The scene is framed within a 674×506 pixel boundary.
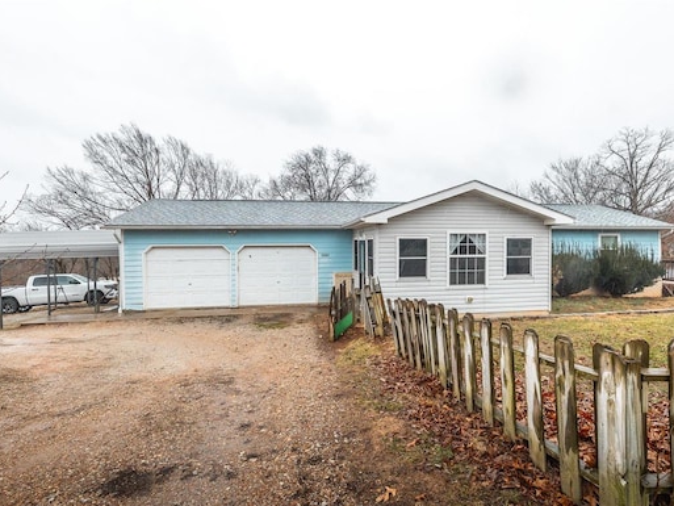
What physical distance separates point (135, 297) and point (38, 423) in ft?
29.6

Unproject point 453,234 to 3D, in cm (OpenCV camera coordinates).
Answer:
(337, -53, 1048)

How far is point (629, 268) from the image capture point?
13.2m

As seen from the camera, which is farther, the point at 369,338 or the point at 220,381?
the point at 369,338

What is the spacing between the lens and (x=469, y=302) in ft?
34.6

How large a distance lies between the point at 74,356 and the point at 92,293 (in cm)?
1159

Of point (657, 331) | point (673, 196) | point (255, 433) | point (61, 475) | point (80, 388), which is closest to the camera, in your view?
point (61, 475)

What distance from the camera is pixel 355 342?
7608 millimetres

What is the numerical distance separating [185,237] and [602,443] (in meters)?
12.8

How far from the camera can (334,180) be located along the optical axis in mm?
36007

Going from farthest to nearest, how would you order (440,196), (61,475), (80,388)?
(440,196) > (80,388) > (61,475)

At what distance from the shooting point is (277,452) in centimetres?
342

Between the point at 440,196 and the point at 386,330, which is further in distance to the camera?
the point at 440,196

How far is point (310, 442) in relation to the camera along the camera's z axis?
357 centimetres

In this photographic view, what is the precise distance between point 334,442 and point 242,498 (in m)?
1.03

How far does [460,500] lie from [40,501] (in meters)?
3.09

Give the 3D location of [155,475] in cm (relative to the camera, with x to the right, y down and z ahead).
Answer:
(-151, 185, 315)

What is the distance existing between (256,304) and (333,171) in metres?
25.1

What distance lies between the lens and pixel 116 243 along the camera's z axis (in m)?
15.0

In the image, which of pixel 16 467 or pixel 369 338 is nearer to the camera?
pixel 16 467

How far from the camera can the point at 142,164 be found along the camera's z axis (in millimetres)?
27700

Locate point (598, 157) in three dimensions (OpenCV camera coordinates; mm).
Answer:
(22628, -8300, 31054)

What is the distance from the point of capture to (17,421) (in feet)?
14.4
